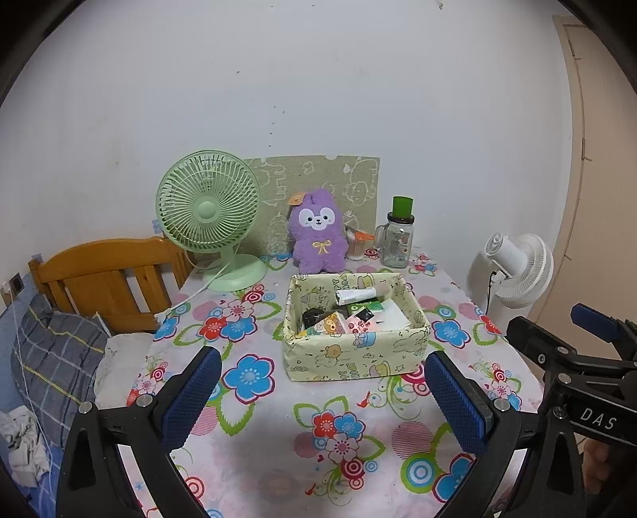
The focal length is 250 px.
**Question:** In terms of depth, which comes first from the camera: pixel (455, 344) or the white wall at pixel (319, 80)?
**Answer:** Pixel (455, 344).

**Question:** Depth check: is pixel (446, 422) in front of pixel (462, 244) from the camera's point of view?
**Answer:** Yes.

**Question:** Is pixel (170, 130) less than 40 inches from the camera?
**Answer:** Yes.

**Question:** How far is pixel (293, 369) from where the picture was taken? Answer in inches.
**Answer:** Roughly 12.5 inches.

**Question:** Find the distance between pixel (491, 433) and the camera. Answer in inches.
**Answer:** Roughly 2.1 inches.

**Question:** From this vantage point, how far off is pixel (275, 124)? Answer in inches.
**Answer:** Roughly 21.3 inches.

